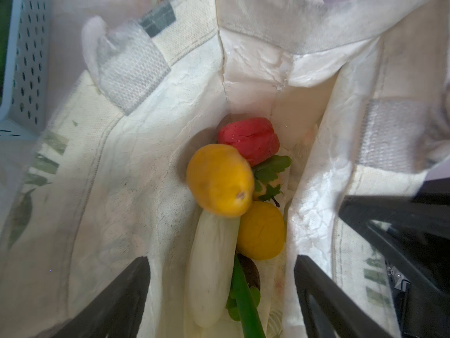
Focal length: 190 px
In the image, to move the white vegetable at x=210, y=269 to the red pepper at x=250, y=140, is the direction down or up? Return JSON. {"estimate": "up"}
The white vegetable at x=210, y=269 remains still. In the picture, must the yellow fruit at x=219, y=181 travel down or up to get to it? Return JSON. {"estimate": "down"}
is the robot's hand on the left or right of the red pepper at x=250, y=140 in this shot? Return JSON. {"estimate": "left"}
Would moving the gripper ahead by 4.3 in carry its fingertips past the red pepper at x=250, y=140? Return JSON. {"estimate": false}
